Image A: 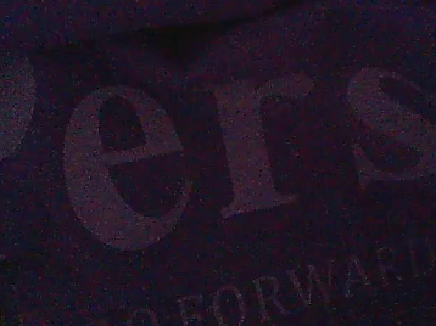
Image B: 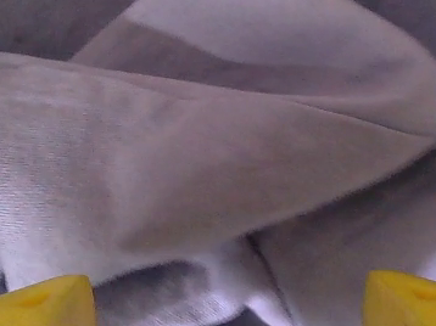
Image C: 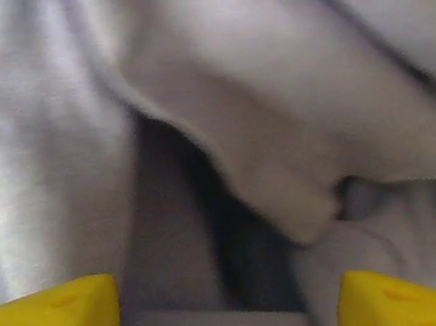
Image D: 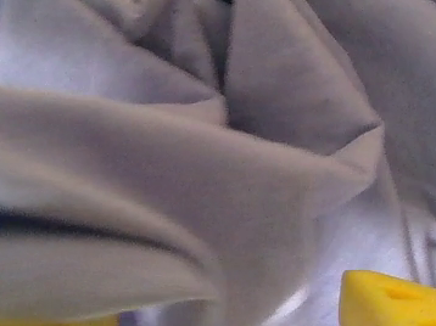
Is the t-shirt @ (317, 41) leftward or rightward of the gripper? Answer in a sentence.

That's right.

